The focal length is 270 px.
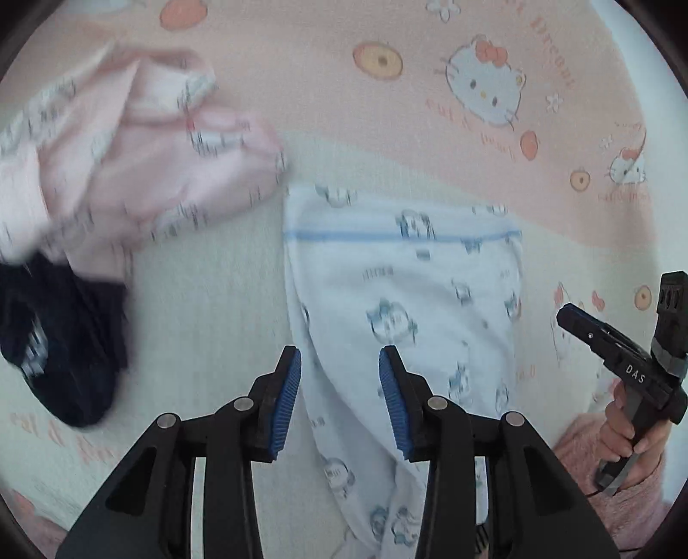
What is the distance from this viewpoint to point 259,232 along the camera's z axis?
0.17 metres

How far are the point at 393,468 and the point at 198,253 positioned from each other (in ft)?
0.63

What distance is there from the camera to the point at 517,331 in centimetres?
20.9

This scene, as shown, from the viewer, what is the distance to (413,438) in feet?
0.21

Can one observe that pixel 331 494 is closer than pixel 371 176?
Yes

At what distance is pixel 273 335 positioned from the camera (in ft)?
0.51

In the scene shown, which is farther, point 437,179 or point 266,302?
point 437,179

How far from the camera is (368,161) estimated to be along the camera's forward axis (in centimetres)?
21.2

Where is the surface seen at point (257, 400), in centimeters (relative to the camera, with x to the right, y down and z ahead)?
(-2.7, 3.7, 7.8)

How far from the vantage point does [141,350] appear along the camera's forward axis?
12.6 centimetres

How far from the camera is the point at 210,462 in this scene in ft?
0.16

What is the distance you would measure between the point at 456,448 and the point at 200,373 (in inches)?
5.55

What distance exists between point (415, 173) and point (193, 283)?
206 millimetres

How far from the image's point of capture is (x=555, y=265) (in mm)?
260

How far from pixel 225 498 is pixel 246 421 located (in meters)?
0.03

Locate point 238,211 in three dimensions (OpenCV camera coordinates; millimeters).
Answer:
(-70, -52, 169)
